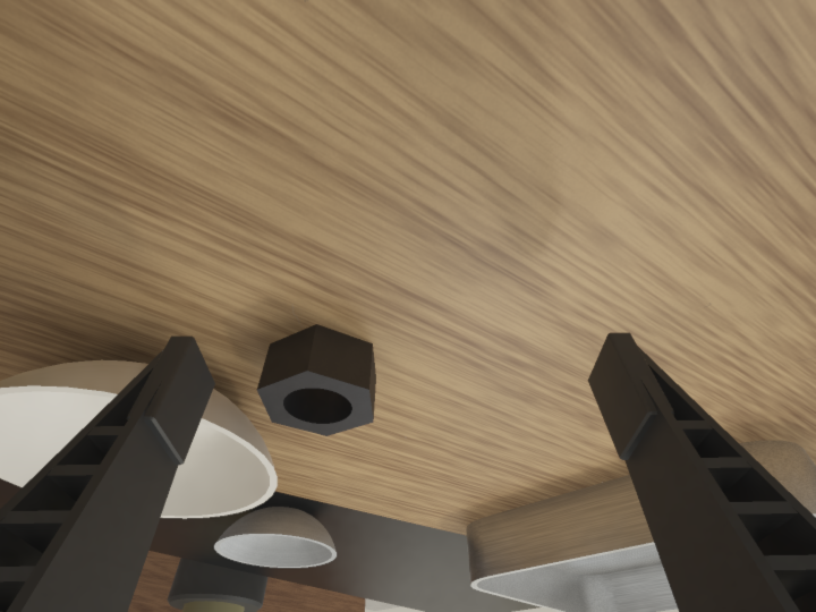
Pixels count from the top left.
Question: remaining end effector advance to the bowl at (59, 416)? [cm]
Answer: 3.0 centimeters

Question: Robot, how far forward along the tool axis is the nut from your fingertips? [cm]
Answer: 1.5 centimeters

Question: from the fingertips, is the point at (14, 126) under 20 centimeters away
Reply YES or NO.
Answer: YES

